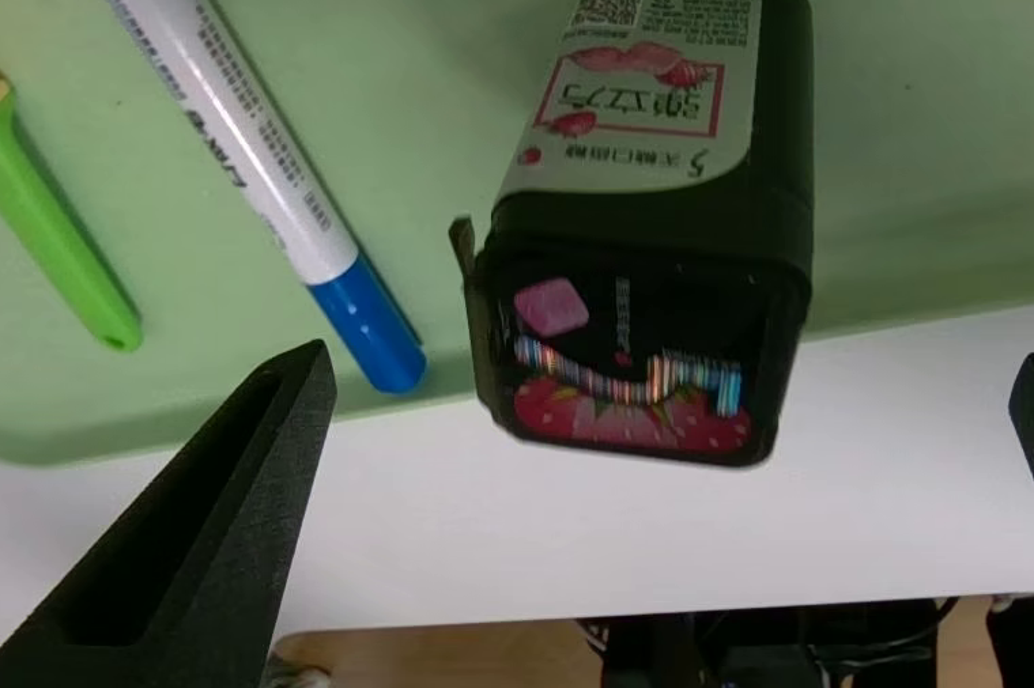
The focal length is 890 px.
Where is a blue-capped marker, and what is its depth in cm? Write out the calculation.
Pixel: (215, 64)
Opposite edges: (223, 167), (285, 126)
Size in the image = sqrt((285 - 223)^2 + (167 - 126)^2) = 74 px
Actual size ≈ 1.5 cm
Distance from the camera = focal length * actual size / size in the image = 890 * 1.5 / 74 = 18.0 cm
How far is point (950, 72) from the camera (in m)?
0.162
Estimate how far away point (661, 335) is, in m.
0.115
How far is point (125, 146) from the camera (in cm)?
20.6
